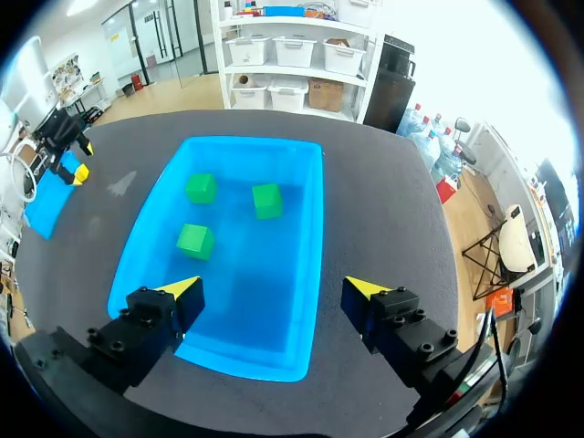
1. For my depth test, please say which of the surface at (308, 264) and the surface at (301, 178) is the farther object. Return JSON.
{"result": "surface at (301, 178)"}
2. How far away does the surface at (237, 198) sit from the point where this was shot? Give it in mm. A rough figure will do. Return JSON.
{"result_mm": 247}
3. At what distance from the camera does the surface at (138, 196) appear? Give it in mm. A rough figure will do. Return JSON.
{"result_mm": 258}
